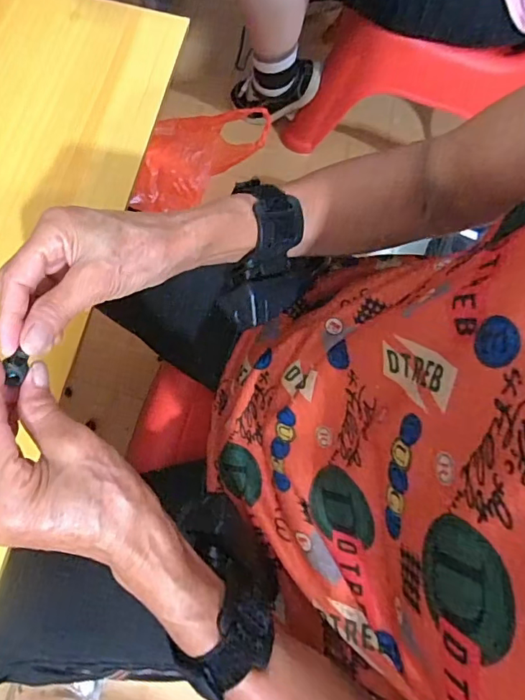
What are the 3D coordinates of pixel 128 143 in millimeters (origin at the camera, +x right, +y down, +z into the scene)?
(-123, -187, 391)

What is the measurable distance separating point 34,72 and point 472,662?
0.479m

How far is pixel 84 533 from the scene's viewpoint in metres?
0.238

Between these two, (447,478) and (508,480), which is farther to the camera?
(447,478)

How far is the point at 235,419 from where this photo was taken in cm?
36.7

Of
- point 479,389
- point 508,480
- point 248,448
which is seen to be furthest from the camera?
point 248,448

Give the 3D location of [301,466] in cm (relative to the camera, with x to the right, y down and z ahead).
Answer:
(1.3, 6.4, 32.5)

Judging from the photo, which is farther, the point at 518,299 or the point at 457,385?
the point at 457,385

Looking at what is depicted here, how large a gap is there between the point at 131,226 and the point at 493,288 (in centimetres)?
17.0

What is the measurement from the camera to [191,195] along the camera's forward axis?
31.05 inches

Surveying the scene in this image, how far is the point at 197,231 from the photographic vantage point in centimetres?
28.2

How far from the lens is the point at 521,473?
0.616 ft

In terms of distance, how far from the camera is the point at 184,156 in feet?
2.563

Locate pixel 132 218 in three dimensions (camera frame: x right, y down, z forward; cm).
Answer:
(-8.0, -7.9, 26.4)

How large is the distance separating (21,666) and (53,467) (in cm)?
25.3

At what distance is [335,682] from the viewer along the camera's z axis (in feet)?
0.994

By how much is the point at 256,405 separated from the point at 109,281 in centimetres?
15.8

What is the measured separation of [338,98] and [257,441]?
0.746 metres

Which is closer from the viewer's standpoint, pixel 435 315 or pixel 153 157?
pixel 435 315

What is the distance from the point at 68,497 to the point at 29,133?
1.018 ft

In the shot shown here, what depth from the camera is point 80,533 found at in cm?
23.7

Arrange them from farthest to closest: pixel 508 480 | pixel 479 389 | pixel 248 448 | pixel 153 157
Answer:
pixel 153 157
pixel 248 448
pixel 479 389
pixel 508 480

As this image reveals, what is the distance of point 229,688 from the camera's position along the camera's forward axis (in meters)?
0.273
